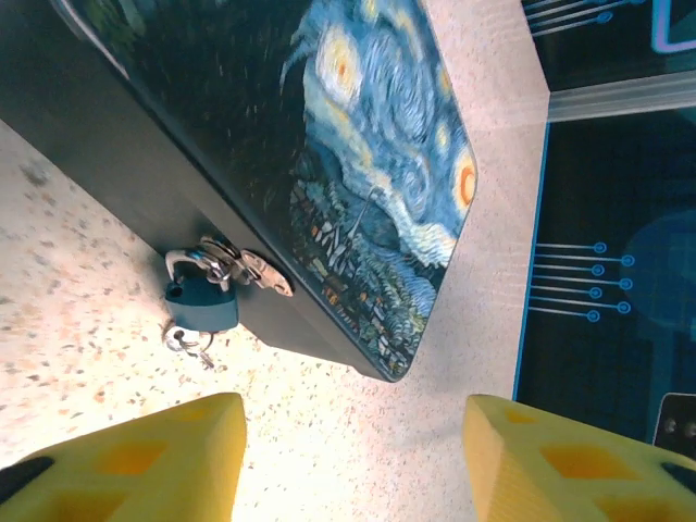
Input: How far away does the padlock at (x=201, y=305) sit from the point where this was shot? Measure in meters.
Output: 0.153 metres
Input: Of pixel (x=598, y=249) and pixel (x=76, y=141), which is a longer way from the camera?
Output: pixel (x=598, y=249)
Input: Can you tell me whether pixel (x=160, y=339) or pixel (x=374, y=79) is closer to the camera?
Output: pixel (x=374, y=79)
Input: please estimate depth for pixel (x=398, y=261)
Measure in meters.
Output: 0.168 metres
